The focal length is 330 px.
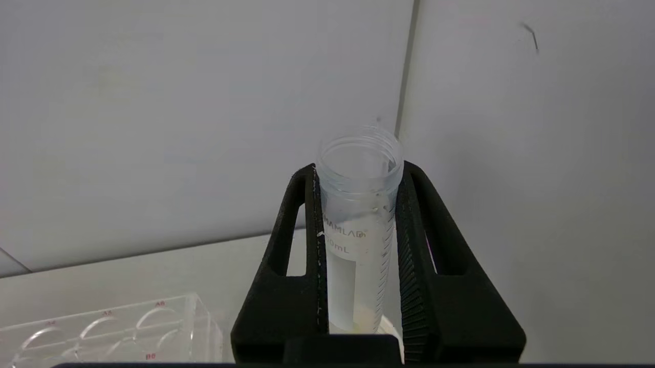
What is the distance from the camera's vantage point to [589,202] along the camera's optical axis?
0.431 feet

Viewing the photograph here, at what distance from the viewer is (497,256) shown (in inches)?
7.91

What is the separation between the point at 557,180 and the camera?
0.146 metres

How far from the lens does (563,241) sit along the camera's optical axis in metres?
0.148

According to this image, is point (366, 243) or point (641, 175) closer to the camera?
point (641, 175)

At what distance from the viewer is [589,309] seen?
0.140 m

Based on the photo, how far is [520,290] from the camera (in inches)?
7.26

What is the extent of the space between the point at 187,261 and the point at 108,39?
21.8 centimetres

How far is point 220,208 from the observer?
346mm

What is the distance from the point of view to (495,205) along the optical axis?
194mm

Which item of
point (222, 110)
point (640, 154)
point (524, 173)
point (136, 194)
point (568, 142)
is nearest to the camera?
point (640, 154)

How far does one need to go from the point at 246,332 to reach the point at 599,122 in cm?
14.1

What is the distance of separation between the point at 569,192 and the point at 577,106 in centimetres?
3.6

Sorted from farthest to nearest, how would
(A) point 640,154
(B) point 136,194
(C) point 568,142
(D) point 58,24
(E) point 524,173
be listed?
1. (B) point 136,194
2. (D) point 58,24
3. (E) point 524,173
4. (C) point 568,142
5. (A) point 640,154

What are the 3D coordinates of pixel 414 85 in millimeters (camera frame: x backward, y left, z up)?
(-275, -70, 85)

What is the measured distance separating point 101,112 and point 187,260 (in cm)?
16.7

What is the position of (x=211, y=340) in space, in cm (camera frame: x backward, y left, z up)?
(-27.1, 9.7, -12.4)

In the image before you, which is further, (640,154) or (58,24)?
(58,24)

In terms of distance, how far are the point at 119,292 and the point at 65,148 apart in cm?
14.6

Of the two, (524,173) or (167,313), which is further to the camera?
(167,313)

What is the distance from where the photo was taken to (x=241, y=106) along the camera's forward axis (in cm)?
27.3

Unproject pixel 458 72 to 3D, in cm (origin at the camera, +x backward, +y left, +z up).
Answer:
(-20.8, -8.0, 7.3)

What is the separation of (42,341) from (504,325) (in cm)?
29.0
